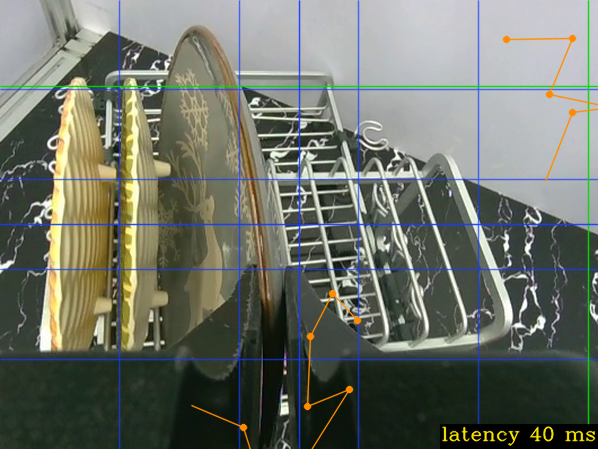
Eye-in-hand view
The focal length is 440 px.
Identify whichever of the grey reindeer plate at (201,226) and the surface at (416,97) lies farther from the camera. The surface at (416,97)
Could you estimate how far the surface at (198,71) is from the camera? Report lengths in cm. Approximately 21.2 cm
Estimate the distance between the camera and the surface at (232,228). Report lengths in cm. Approximately 19.9 cm
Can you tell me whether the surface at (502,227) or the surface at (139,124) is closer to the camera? The surface at (139,124)
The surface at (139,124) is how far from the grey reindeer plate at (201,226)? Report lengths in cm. Approximately 6.3 cm
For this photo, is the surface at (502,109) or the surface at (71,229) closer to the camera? The surface at (71,229)
